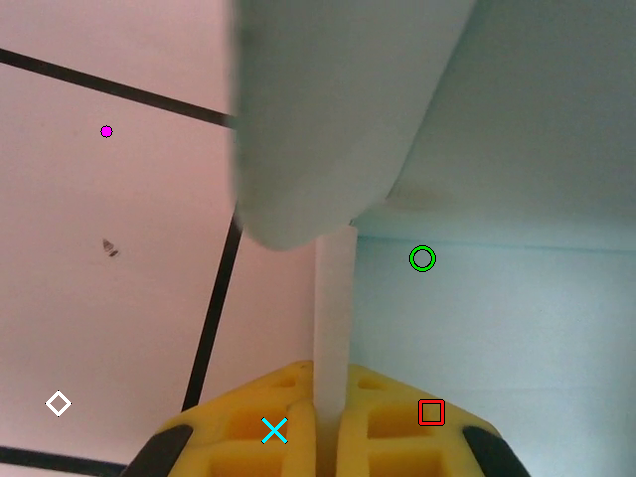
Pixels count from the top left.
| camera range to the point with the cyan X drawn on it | 73 millimeters. |
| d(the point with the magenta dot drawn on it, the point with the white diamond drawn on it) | 74 millimeters. |
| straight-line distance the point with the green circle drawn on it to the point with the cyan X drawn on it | 69 millimeters. |
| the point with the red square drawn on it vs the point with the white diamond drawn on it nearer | The point with the red square drawn on it. |
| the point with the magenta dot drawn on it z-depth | 110 millimeters. |
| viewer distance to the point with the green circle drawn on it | 120 millimeters. |
